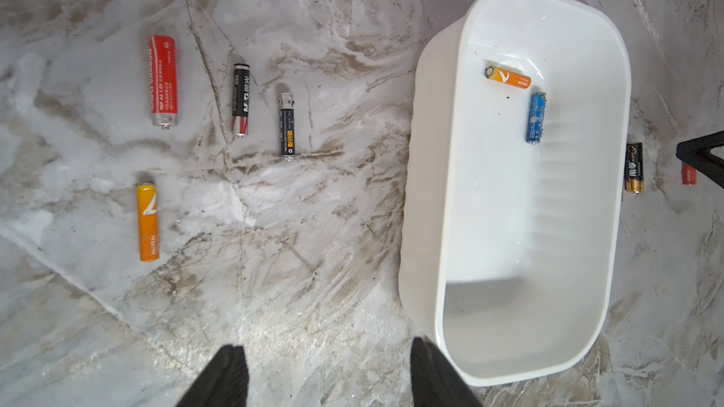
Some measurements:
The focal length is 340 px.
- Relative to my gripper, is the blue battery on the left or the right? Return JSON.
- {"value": "right"}
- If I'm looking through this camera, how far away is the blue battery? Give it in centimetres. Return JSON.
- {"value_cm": 29.7}
